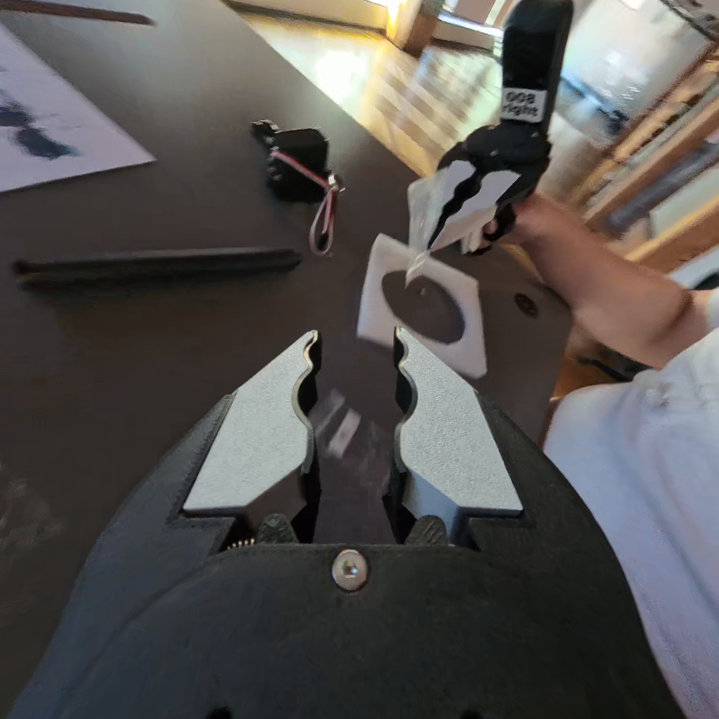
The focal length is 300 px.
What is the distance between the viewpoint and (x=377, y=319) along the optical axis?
0.778ft

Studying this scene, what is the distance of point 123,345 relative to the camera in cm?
16.8

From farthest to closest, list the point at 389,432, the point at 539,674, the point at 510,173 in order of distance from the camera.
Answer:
the point at 510,173 → the point at 389,432 → the point at 539,674

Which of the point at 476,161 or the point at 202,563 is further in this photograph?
the point at 476,161

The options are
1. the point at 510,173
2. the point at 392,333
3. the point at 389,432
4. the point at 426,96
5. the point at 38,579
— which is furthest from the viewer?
the point at 426,96

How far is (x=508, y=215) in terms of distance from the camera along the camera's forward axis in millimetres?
275

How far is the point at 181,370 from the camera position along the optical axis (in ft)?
0.57

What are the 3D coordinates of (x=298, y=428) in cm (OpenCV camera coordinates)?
(-1.7, 1.9, 8.2)

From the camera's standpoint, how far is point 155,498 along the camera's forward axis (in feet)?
0.21

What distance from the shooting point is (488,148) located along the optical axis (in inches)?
10.88

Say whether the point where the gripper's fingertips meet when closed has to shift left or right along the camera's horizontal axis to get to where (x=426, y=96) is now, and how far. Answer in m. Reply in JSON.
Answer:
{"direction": "right", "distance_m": 0.907}

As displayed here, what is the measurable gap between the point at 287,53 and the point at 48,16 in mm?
3832

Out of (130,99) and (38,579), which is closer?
(38,579)

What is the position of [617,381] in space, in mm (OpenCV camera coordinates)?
(2021, 169, 2364)

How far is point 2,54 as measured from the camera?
0.757 feet

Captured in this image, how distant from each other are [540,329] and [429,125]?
14.136 feet

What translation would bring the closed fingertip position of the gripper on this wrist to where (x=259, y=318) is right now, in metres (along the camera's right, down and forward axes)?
(-0.069, -0.014, 0.057)

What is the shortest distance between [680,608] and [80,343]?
14.11 inches

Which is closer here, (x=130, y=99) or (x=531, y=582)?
(x=531, y=582)

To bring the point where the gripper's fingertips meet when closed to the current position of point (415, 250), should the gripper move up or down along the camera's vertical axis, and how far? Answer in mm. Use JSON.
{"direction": "up", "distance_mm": 67}

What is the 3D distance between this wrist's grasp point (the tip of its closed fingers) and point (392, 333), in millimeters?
88

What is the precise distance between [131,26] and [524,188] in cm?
43.5

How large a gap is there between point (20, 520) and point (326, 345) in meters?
0.17

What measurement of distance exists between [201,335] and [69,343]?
2.43 inches

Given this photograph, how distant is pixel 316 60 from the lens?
3185 mm

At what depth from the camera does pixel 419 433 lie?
0.263 feet

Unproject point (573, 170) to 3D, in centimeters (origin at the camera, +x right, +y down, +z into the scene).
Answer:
(354.3, -312.2, 499.4)
